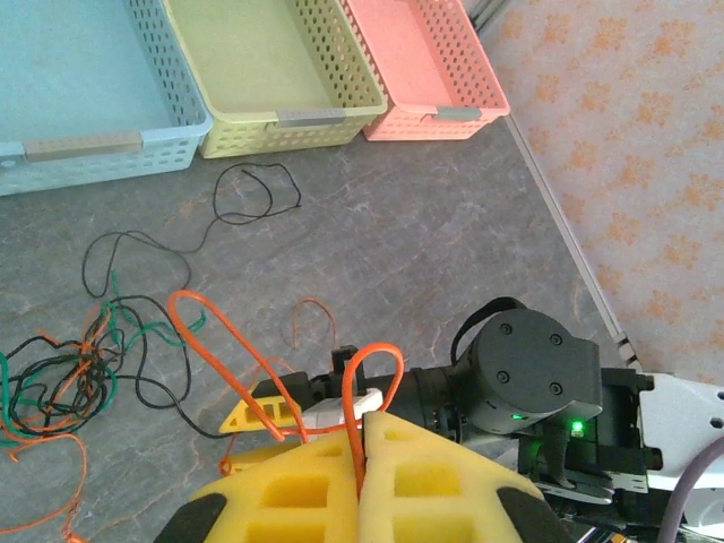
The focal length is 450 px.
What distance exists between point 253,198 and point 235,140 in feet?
0.206

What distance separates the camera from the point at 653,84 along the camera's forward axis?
66.2 cm

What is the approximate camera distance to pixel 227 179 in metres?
0.475

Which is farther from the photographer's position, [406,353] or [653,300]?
[653,300]

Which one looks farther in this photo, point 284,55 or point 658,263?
point 658,263

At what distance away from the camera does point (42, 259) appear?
1.212 ft

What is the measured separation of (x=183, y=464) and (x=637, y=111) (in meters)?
0.779

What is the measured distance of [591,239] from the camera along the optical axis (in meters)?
0.786

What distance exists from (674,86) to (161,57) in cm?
69.0

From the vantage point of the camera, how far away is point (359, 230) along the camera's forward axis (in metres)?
0.531

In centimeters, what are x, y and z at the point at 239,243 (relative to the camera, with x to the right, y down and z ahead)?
(-12.0, -2.9, 45.5)

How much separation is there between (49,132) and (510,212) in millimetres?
583

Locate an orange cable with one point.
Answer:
(212, 359)

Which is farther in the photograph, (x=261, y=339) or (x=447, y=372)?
(x=261, y=339)

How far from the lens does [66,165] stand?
361 mm

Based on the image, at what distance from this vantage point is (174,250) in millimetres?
421

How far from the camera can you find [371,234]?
0.538 meters

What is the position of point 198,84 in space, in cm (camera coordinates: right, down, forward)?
(-14.2, -16.9, 39.6)
